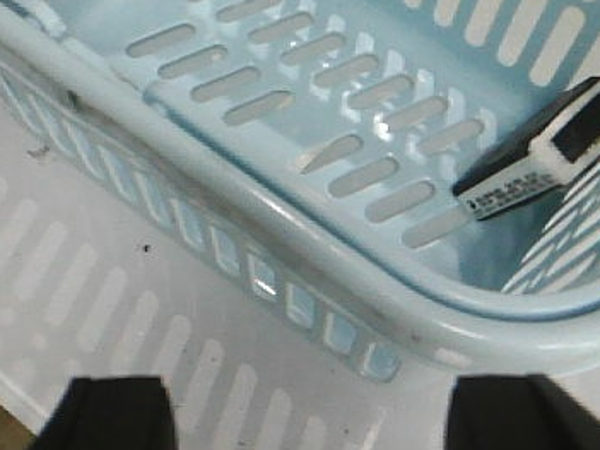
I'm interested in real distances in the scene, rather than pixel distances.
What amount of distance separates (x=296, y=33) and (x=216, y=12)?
45 millimetres

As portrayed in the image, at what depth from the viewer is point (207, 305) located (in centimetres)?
39.3

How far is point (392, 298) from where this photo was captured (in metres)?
0.200

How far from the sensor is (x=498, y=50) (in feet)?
1.381

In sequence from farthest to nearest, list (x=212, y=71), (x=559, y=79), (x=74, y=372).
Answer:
(x=212, y=71), (x=559, y=79), (x=74, y=372)

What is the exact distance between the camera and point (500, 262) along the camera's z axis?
0.400 metres

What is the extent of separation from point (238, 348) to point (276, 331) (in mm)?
19

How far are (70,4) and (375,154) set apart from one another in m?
0.173

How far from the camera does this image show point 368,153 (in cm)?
42.3

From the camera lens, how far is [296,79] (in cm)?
44.1

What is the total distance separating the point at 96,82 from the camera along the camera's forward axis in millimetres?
219

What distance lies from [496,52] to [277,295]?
170 millimetres

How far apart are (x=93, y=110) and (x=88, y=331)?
0.186 m

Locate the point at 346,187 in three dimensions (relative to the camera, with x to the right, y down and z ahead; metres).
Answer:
(0.023, -0.019, 0.415)

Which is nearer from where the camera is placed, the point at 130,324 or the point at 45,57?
the point at 45,57

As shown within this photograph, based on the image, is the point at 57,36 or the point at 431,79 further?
the point at 431,79

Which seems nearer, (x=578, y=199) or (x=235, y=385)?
(x=578, y=199)

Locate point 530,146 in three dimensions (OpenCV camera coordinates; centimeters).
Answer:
(9.4, -3.2, 34.6)

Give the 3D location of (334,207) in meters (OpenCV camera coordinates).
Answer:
(0.009, -0.004, 0.210)

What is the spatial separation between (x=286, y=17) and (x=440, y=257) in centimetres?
15.8

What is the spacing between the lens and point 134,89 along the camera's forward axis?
221 millimetres

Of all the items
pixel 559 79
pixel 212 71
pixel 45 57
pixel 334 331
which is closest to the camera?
pixel 45 57

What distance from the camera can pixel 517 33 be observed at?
1.382 feet
